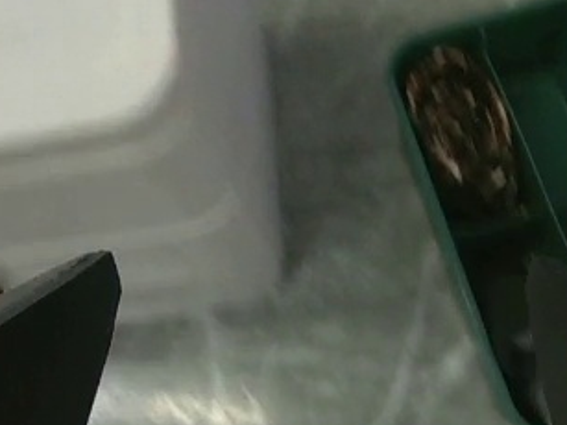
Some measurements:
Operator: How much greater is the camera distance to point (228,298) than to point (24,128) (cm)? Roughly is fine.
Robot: Estimated 20 centimetres.
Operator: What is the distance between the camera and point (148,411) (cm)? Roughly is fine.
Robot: Estimated at 45 centimetres.
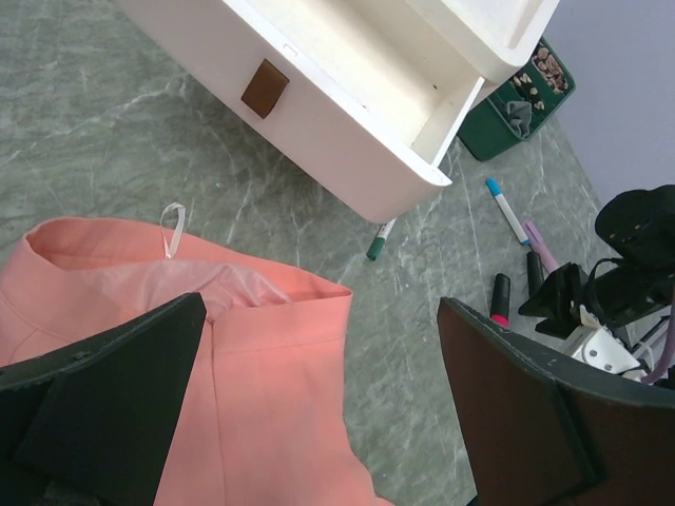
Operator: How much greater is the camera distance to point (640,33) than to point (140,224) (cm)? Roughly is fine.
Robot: Estimated 39 centimetres.
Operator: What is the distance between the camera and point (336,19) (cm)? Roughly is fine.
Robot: Estimated at 37 centimetres.
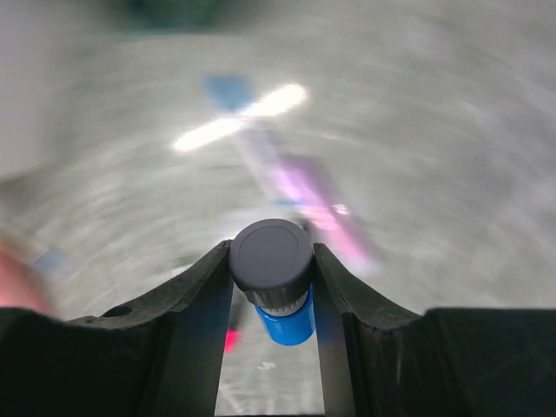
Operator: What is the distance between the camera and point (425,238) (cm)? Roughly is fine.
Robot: Estimated at 28 centimetres.
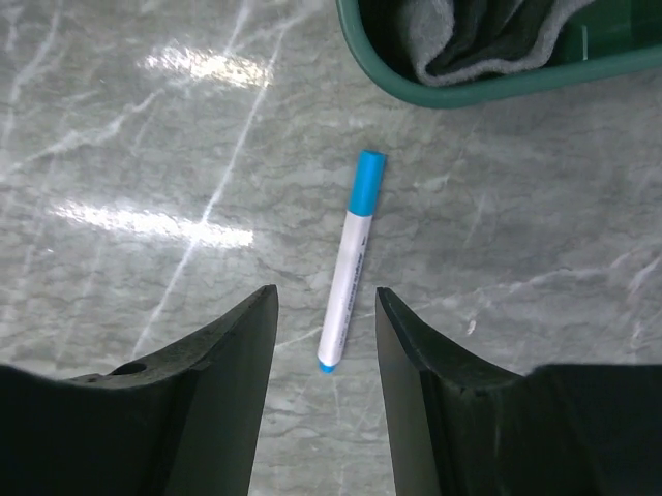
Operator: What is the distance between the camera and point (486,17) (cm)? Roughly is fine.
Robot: Estimated at 11 centimetres.
